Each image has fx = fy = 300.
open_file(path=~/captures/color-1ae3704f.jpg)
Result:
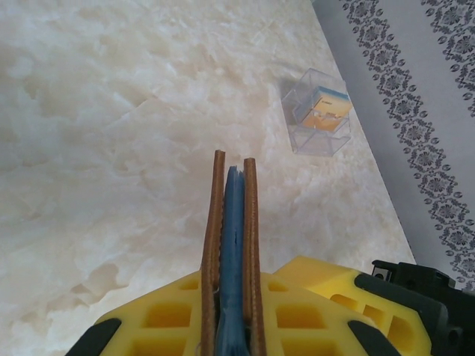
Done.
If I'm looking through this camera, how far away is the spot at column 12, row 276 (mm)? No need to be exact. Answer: 214 millimetres
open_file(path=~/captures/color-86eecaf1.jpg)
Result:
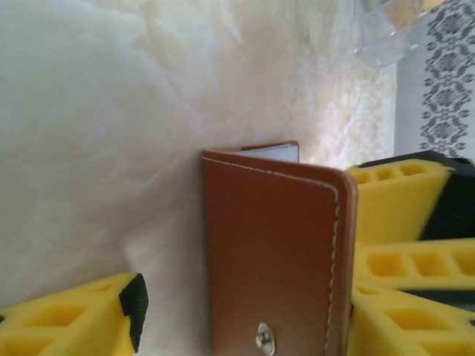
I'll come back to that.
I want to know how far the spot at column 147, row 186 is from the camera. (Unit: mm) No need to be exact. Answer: 104 millimetres
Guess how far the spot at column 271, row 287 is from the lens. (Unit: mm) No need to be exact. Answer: 92 millimetres
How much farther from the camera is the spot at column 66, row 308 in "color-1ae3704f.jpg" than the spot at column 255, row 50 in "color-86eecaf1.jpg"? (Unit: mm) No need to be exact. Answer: 77 millimetres
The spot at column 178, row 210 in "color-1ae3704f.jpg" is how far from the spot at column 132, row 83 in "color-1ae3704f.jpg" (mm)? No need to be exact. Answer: 151 millimetres
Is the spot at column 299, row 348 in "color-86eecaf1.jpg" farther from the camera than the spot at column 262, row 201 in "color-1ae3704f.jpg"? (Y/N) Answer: N
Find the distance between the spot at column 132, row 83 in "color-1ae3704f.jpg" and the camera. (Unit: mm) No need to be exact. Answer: 325 millimetres
